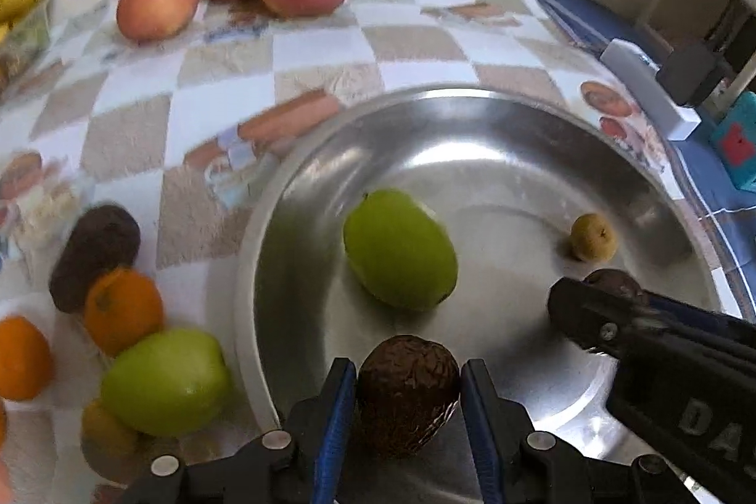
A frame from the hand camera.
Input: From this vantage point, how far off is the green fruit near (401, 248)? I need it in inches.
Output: 5.4
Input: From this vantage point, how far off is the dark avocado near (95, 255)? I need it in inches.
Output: 4.8
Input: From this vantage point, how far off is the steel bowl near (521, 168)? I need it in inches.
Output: 8.1
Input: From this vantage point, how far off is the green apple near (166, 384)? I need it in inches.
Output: 4.0
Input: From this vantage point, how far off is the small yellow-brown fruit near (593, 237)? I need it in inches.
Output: 6.8
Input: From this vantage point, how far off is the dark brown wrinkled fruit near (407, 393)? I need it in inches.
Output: 4.5
